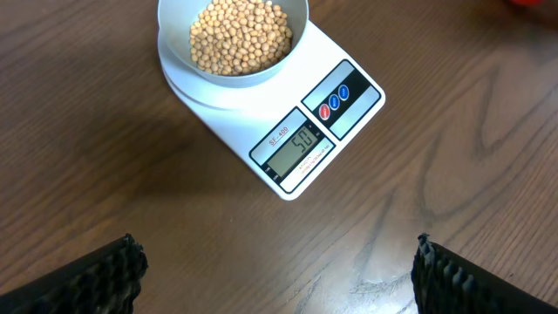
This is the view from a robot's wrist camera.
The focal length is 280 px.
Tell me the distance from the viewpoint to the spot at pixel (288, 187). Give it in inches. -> Around 10.4 in.
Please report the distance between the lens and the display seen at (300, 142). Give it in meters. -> It's roughly 0.272 m from the lens.
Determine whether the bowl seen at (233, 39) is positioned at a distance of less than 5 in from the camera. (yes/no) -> no
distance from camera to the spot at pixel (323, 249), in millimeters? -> Estimated at 271 mm.
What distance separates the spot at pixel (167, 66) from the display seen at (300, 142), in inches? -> Approximately 5.5 in.
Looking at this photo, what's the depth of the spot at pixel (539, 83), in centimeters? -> Somewhere near 32.0 cm.
